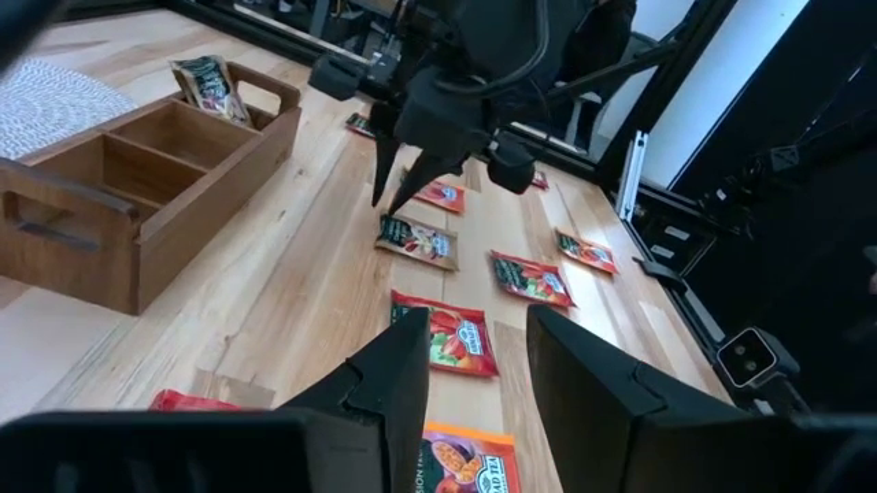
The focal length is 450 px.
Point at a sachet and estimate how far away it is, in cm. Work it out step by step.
Location: (415, 243)
Edges: (380, 228), (457, 254)
Span in pixels = √((457 − 380)² + (254 − 228)²) = 81 px
Physical span ≈ 7.3 cm
Depth = focal length × physical span ÷ span in pixels = 450 × 7.3 ÷ 81 = 40.6 cm
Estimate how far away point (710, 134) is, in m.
2.70
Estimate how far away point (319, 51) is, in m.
0.70
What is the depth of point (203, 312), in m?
0.25
